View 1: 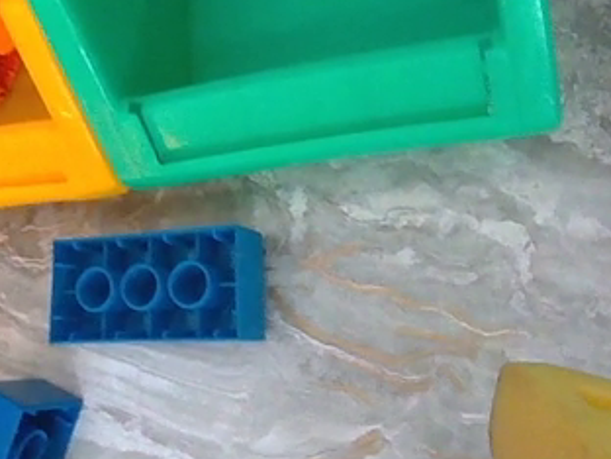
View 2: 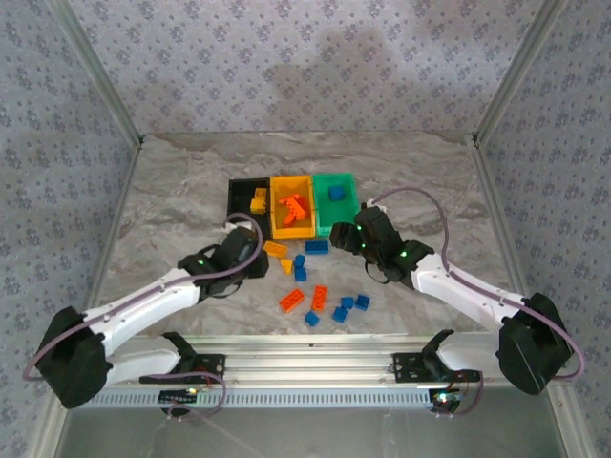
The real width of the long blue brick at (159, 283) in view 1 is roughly 0.031 m.
